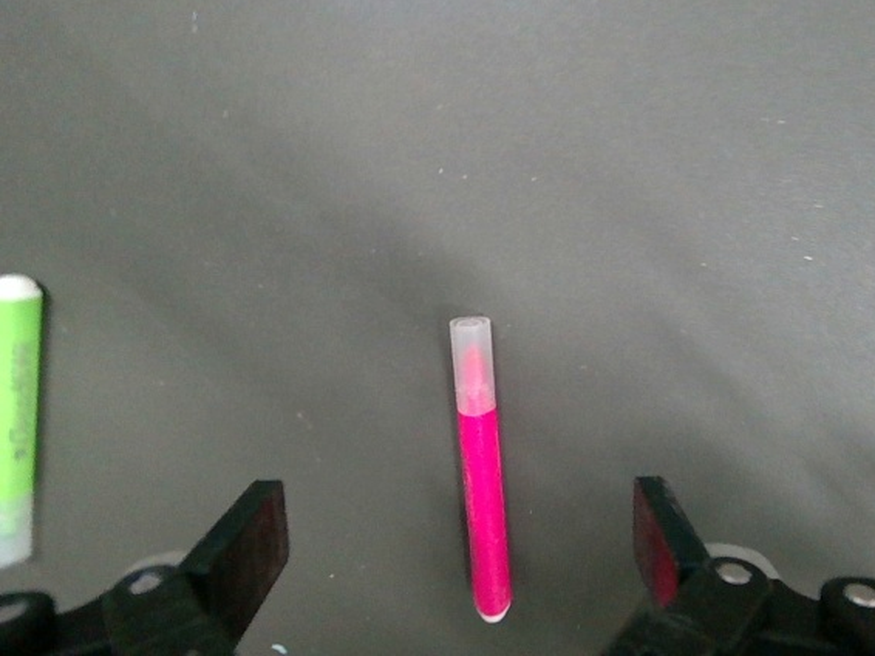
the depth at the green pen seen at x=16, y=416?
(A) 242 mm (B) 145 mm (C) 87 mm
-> A
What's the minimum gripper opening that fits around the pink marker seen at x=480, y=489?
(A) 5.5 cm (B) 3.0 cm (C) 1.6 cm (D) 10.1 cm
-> C
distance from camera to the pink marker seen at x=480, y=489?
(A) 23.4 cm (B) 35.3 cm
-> A
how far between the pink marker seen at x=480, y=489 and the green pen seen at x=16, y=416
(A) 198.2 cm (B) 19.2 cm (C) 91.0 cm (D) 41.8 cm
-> B
